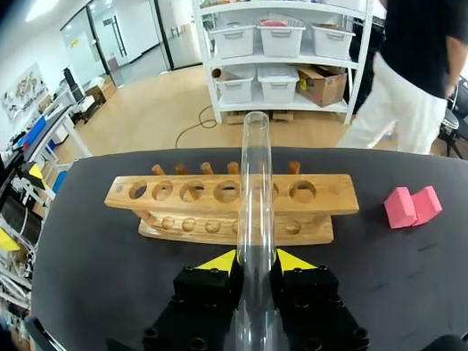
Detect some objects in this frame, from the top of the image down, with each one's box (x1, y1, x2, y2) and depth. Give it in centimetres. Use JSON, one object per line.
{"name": "white plastic bin", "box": [209, 23, 256, 59], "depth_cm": 96.1}
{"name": "white plastic bin", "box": [312, 25, 355, 60], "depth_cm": 95.4}
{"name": "white plastic bin", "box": [258, 25, 306, 57], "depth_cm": 94.4}
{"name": "white storage shelf", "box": [209, 40, 358, 69], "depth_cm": 106.0}
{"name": "white plastic bin", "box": [258, 64, 299, 104], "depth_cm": 125.2}
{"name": "white plastic bin", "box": [215, 65, 256, 103], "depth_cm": 133.2}
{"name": "cardboard box", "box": [298, 66, 347, 107], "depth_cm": 122.4}
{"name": "white storage shelf", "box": [218, 85, 348, 113], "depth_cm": 142.0}
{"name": "wooden test tube rack", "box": [105, 162, 358, 246], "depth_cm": 14.0}
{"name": "pink block", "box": [384, 187, 417, 229], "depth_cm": 18.8}

